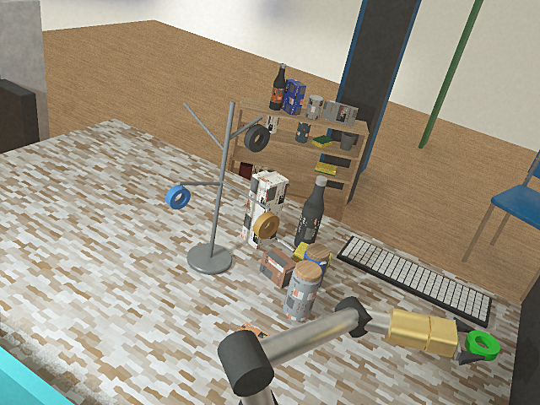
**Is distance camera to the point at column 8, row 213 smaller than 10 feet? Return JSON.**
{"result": true}

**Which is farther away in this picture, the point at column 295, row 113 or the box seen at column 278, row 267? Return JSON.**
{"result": "point at column 295, row 113"}

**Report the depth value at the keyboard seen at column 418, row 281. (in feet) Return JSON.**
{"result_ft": 4.3}

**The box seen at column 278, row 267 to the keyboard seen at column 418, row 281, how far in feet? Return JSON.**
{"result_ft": 1.4}

